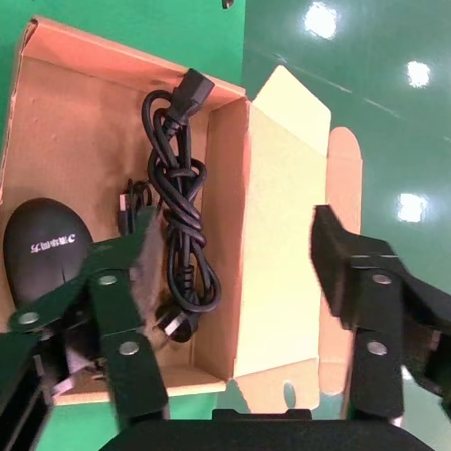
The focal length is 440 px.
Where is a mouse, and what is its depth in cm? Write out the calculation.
Pixel: (46, 251)
Edge pixels: (4, 264), (85, 223)
Apparent size = sqrt((85 - 4)**2 + (264 - 223)**2) = 91 px
Actual size ~ 5.7 cm
Distance = focal length * actual size / apparent size = 440 * 5.7 / 91 = 27.6 cm
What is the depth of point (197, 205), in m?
0.354
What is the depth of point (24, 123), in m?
0.297
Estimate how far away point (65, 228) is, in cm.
29.3
